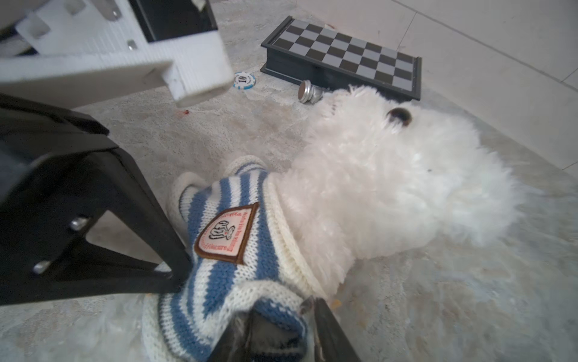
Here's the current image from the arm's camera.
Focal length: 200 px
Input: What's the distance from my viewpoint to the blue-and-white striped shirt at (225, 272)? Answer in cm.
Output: approx. 9.4 cm
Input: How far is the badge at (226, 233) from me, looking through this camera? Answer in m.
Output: approx. 0.105 m
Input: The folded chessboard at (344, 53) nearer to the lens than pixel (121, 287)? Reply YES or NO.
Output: NO
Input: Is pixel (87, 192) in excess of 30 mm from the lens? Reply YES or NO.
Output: YES
